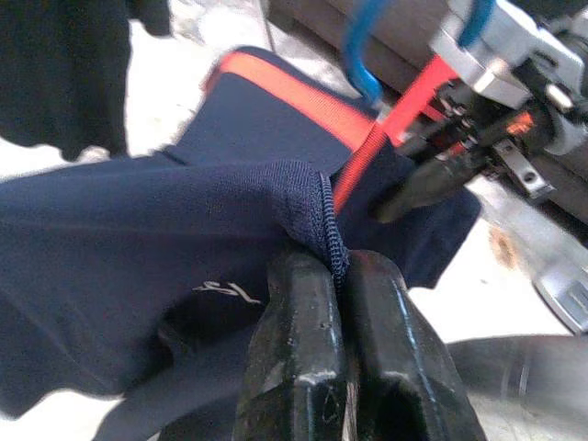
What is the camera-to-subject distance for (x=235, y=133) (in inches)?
6.64

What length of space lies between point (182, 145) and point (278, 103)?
0.049m

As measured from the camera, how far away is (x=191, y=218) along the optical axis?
107 millimetres

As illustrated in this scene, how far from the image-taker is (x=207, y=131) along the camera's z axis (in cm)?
16.8

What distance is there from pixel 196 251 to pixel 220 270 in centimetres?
1.2

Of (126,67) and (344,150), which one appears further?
(126,67)

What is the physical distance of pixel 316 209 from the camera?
0.269 feet

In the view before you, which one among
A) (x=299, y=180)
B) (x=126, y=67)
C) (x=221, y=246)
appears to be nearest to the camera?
(x=299, y=180)

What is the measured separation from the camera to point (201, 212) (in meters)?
0.105

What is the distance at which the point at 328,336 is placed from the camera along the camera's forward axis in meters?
0.061

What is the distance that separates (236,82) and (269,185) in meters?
0.112

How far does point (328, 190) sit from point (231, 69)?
0.418ft

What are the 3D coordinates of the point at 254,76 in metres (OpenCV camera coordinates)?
(-0.021, -0.070, 0.180)

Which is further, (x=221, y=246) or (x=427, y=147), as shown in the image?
(x=427, y=147)

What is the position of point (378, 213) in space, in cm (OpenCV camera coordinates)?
(5.1, -0.4, 23.8)

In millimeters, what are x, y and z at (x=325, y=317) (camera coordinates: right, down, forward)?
(5, 17, 64)

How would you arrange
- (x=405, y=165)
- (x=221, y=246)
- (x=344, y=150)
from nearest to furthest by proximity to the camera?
(x=221, y=246) → (x=344, y=150) → (x=405, y=165)

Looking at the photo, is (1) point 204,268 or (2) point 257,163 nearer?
(2) point 257,163

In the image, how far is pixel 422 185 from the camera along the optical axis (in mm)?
229

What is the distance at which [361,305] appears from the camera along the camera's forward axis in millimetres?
68

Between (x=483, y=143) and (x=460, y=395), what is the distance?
19.3 cm

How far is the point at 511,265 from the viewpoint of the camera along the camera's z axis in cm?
111.6

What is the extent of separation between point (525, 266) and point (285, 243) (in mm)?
1268
